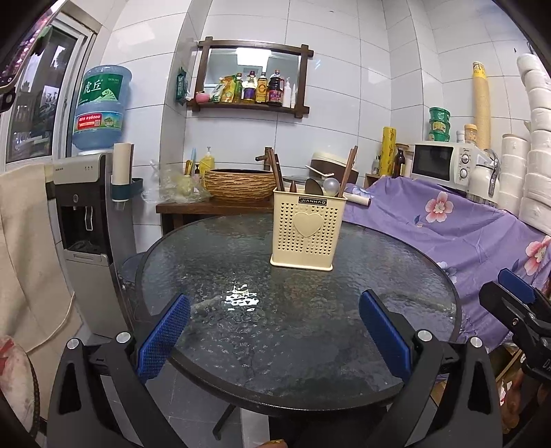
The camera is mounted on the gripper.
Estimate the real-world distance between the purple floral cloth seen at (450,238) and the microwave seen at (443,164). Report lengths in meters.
0.451

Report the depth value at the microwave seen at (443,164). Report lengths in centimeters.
81.4

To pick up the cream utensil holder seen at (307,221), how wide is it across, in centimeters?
13.0

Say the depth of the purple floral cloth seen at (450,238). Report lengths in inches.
25.6

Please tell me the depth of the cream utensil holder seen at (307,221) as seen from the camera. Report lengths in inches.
15.8

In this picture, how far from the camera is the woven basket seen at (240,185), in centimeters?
92.3

